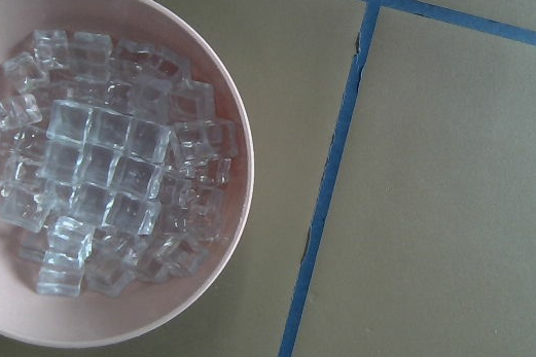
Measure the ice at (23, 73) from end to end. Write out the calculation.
Actual span ≈ 2.1 cm
Edges: (12, 58), (34, 86)
Span in pixels = √((34 − 12)² + (86 − 58)²) = 36 px
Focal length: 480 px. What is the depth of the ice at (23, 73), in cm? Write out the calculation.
Depth = focal length × actual span ÷ span in pixels = 480 × 2.1 ÷ 36 = 28.0 cm
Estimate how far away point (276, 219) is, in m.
0.355
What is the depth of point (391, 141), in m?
0.355
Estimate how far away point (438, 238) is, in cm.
35.8
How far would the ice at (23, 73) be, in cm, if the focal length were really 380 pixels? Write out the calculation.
Depth = focal length × actual span ÷ span in pixels = 380 × 2.1 ÷ 36 = 22.2 cm
